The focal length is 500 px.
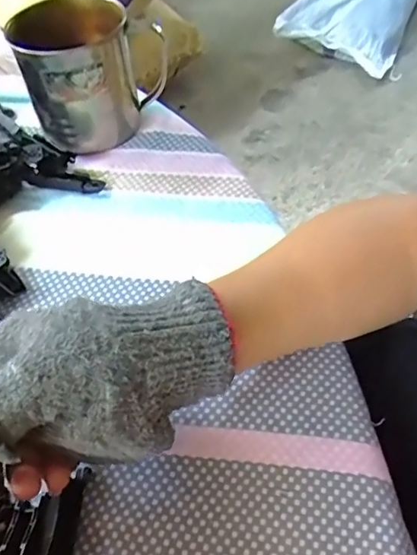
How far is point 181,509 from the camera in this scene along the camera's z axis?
252mm

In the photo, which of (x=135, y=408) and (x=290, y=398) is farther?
(x=290, y=398)

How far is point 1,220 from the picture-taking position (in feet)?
1.312

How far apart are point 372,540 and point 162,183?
297mm

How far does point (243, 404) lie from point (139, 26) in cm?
184.4

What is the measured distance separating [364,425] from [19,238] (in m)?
0.280

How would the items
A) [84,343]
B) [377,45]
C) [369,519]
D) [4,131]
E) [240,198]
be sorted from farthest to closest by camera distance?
[377,45], [4,131], [240,198], [369,519], [84,343]

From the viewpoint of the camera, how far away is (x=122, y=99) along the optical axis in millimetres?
445

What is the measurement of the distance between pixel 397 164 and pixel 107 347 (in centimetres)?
164.4

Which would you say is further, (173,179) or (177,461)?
(173,179)

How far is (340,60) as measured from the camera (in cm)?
206.1

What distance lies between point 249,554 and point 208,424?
72mm

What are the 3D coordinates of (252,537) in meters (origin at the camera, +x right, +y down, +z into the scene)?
(0.022, 0.131, 0.241)

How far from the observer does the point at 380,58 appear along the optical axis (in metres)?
2.117

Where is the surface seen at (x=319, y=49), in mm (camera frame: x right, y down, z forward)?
(438, -885, 2108)

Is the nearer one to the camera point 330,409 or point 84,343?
point 84,343

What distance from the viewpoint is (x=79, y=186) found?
1.351ft

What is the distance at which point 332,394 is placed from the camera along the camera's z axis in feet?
0.943

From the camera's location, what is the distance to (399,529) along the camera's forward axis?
24.2cm

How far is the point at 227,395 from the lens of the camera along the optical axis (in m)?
0.290

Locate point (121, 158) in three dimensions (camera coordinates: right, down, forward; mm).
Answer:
(-74, -99, 442)

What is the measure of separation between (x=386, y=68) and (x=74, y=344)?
2172mm

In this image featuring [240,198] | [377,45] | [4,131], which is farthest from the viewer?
[377,45]
